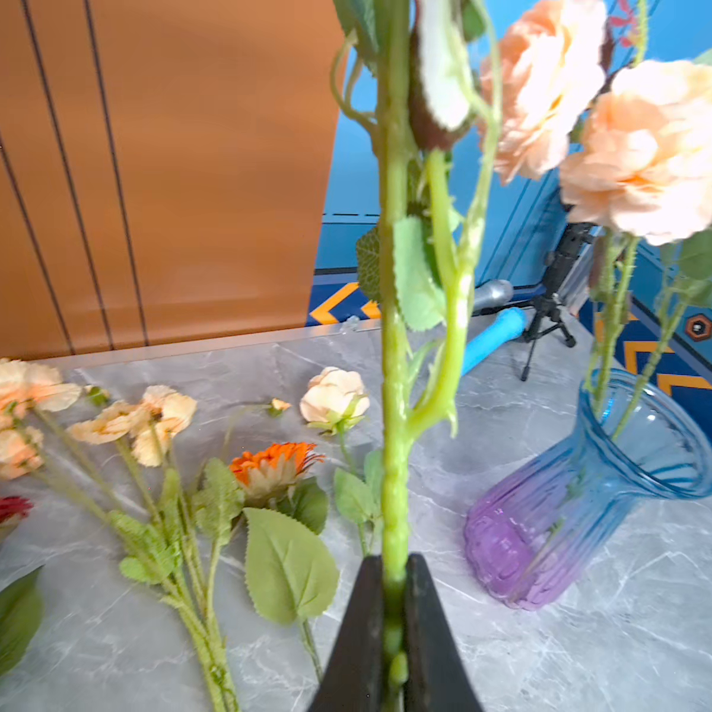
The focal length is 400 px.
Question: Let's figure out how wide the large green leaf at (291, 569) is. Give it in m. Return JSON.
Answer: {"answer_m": 0.073}

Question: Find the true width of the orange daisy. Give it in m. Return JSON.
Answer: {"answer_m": 0.039}

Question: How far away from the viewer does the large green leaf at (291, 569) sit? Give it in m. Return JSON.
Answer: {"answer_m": 0.318}

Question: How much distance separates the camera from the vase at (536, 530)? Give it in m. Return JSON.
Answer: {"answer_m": 0.333}

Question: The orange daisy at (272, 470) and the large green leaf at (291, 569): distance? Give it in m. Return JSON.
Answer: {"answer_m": 0.075}

